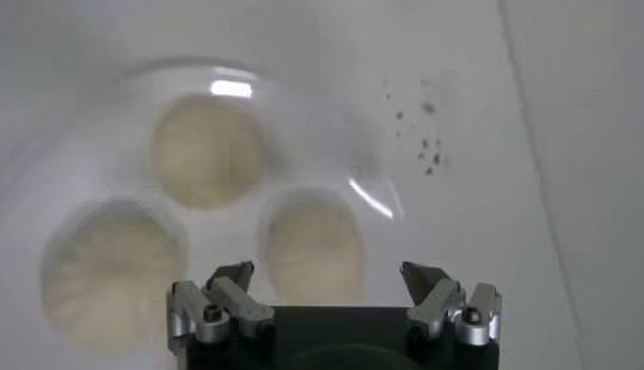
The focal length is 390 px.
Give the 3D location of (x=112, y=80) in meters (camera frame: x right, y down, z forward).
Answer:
(-0.147, -0.074, 0.268)

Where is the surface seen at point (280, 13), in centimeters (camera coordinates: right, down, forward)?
(-3.4, -13.9, 31.4)

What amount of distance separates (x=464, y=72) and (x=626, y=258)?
0.235 meters

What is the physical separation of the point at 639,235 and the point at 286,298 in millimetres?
334

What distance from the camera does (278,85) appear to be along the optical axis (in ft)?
1.015

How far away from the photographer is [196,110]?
287 mm

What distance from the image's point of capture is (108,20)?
0.885ft

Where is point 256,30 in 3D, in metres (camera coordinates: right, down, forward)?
(-0.052, -0.122, 0.305)

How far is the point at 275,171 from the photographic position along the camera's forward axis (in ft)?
1.002

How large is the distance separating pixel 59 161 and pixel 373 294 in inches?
10.01

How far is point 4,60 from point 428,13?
34.0cm

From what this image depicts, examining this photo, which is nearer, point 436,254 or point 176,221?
point 176,221

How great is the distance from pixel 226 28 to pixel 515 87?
285 mm

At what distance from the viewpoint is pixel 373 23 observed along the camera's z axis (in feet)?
1.128

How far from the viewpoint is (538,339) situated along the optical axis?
1.259 ft

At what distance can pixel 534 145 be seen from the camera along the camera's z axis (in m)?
0.398

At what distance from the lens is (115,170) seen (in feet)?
0.875

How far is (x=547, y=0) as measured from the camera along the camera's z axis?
1.321ft

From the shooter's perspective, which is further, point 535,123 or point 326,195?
point 535,123

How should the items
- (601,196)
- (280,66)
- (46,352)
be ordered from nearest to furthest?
(46,352)
(280,66)
(601,196)

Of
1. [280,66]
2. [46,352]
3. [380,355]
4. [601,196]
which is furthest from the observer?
[601,196]

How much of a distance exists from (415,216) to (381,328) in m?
0.202

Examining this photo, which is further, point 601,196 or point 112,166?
point 601,196
